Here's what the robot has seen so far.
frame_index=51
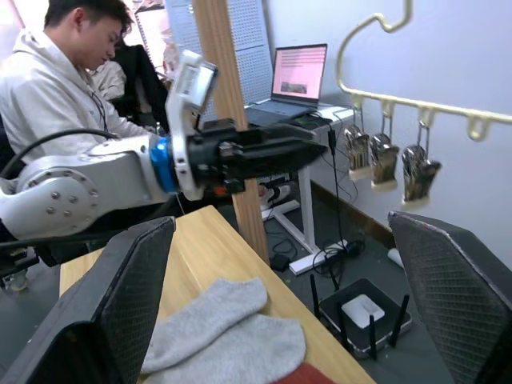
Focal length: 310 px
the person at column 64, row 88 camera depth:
87 cm
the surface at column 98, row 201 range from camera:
25 cm
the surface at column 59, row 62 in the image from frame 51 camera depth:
87 cm
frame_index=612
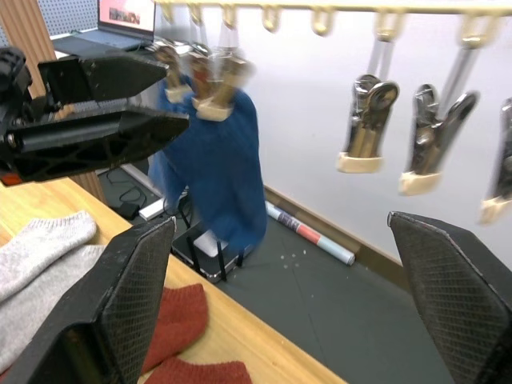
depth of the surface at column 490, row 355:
6 cm
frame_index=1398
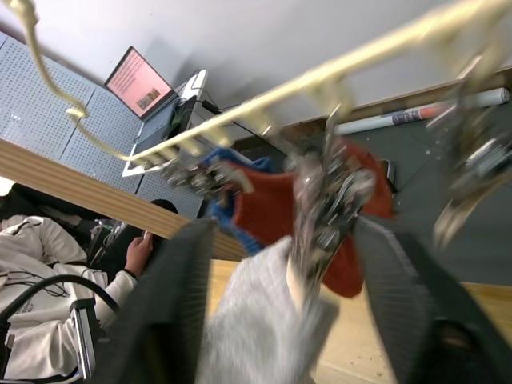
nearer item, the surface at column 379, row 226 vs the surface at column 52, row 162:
The surface at column 379, row 226
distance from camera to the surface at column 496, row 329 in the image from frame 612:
6 cm
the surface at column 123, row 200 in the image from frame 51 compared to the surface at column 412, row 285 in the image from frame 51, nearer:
The surface at column 412, row 285 in the image from frame 51
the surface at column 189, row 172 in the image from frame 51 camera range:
26 cm
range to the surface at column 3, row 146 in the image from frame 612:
13 cm
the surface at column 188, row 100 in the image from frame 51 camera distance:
25 cm
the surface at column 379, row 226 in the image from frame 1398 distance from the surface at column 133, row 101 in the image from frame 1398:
151 cm
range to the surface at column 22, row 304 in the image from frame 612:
29 cm
